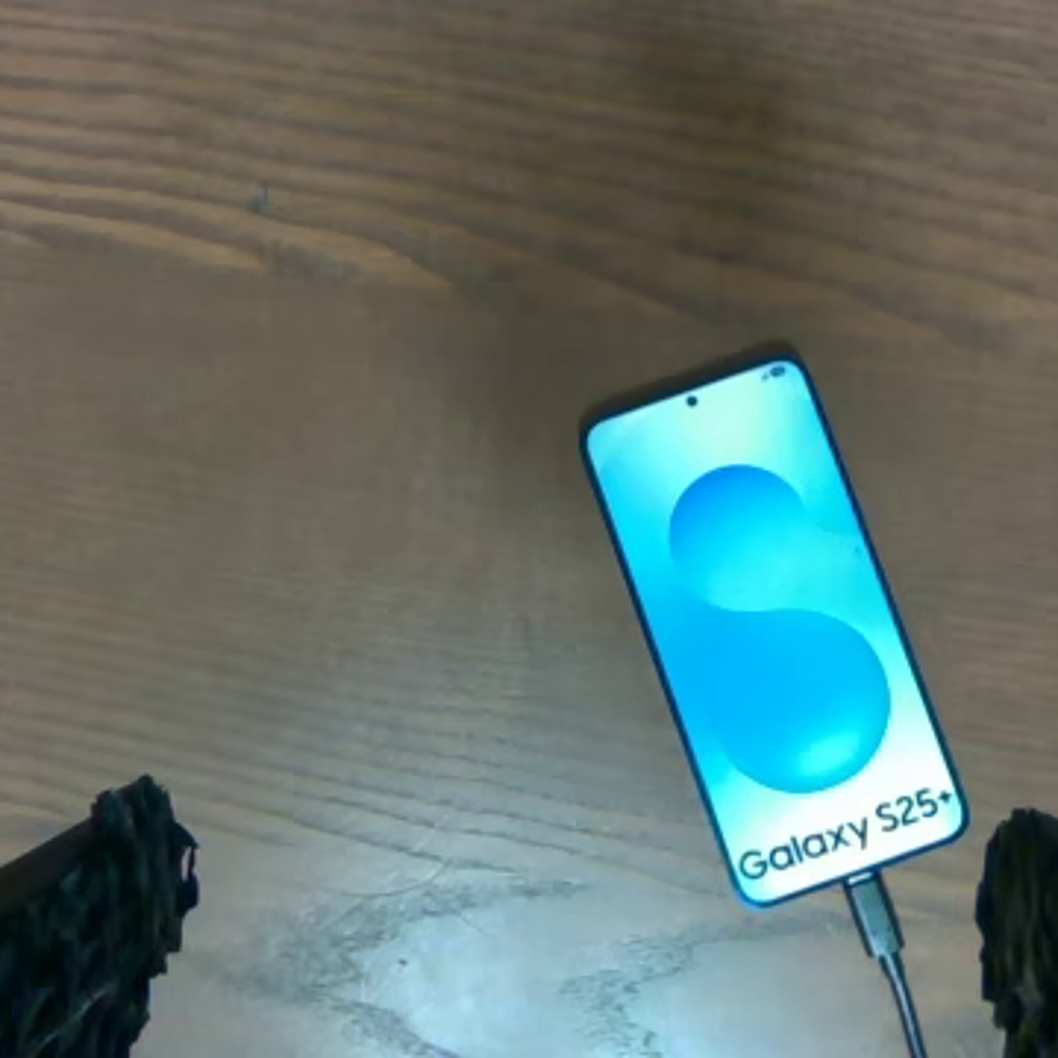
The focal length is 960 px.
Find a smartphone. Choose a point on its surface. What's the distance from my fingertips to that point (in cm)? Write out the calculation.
Where the fingertips would meet: at (574, 868), depth ≈ 9.5 cm
Smartphone: at (821, 762), depth ≈ 28.6 cm
Forward = object depth - fingertip depth = 28.6 - 9.5 = 19.1 cm
Right of the fingertips ≈ 7.2 cm
Down from the fingertips ≈ 3.6 cm
Distance = √(forward² + right² + down²) = √(19.1² + 7.2² + 3.6²) = 20.7 cm
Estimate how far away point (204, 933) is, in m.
0.29
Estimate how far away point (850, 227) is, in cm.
31.0
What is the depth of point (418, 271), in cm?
30.9
